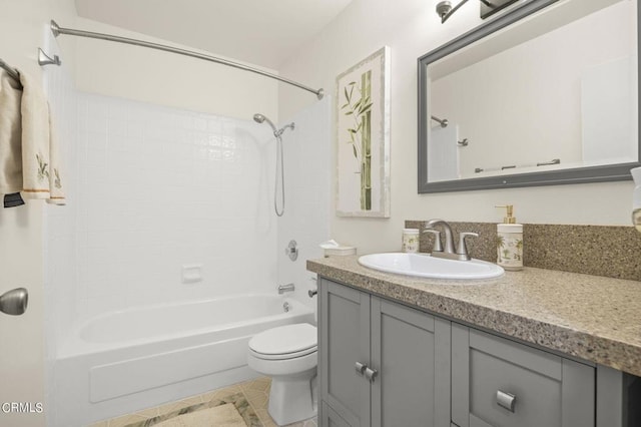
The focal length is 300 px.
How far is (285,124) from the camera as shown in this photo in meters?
2.77

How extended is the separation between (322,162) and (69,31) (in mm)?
1546

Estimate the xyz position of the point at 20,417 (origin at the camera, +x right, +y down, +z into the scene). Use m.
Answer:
(-1.12, 0.76, 1.14)

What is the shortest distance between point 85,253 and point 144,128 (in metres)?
1.02

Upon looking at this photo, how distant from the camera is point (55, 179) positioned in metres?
1.20

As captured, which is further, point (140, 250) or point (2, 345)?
point (140, 250)

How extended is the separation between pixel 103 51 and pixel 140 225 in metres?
1.31

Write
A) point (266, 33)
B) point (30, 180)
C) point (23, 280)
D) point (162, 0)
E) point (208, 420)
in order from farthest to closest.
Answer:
point (266, 33), point (162, 0), point (208, 420), point (23, 280), point (30, 180)

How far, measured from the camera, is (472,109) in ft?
4.24

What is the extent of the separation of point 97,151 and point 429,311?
8.21 feet

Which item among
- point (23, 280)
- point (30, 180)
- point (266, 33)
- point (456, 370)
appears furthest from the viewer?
point (266, 33)

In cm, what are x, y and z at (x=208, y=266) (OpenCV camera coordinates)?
(-97, 46, 265)

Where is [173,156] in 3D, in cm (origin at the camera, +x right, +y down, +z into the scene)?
(-121, -47, 251)

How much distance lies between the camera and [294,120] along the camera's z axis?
8.57ft

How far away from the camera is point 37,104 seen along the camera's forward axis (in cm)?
104

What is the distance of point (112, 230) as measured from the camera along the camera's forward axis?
7.48 ft

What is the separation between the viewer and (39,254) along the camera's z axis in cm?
131

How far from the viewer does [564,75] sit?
3.28 ft

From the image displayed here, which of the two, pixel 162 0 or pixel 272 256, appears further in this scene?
pixel 272 256

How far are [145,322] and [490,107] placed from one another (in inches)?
103

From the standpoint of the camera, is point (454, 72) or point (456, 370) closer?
point (456, 370)

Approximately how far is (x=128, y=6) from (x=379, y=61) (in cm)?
174

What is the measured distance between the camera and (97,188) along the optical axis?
2.23m
